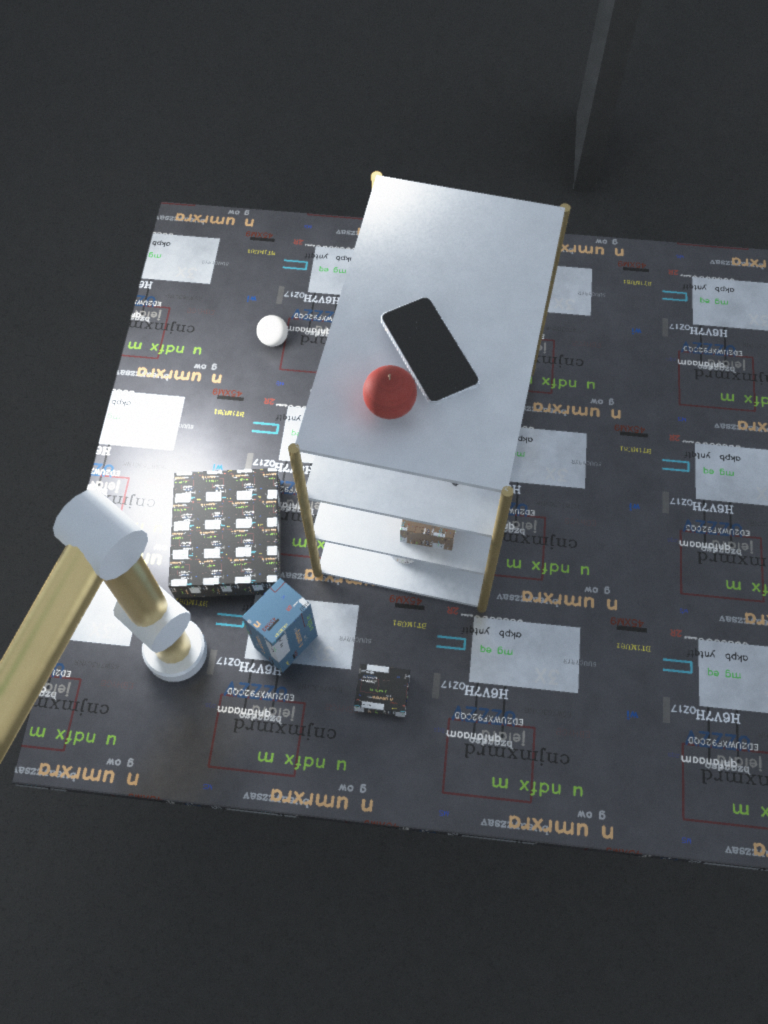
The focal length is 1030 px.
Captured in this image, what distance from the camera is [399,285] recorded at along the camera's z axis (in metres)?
1.448

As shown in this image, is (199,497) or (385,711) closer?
(385,711)

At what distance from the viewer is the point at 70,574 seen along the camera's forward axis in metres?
1.222

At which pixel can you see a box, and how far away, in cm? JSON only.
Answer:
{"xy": [382, 690], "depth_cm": 162.8}

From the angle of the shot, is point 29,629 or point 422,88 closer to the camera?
point 29,629

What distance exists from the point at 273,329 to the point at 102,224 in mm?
1407

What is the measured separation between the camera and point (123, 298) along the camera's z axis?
2.928 meters

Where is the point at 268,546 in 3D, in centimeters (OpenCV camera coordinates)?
(-19.1, 5.7, 170.6)

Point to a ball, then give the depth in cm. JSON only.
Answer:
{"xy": [272, 330], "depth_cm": 188.9}

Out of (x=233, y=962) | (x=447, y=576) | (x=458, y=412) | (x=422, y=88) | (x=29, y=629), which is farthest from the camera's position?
(x=422, y=88)

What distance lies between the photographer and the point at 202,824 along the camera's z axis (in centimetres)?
231.9

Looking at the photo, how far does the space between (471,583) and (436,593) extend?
61 mm

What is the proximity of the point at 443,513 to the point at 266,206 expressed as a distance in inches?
74.41

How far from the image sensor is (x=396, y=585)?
172.4cm

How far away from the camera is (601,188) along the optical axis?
3.074m

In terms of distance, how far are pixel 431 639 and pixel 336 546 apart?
0.227 metres

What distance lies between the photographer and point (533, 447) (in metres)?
1.840

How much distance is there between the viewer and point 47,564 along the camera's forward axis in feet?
8.493

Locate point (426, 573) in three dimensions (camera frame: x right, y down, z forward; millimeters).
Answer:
(71, 103, 1733)
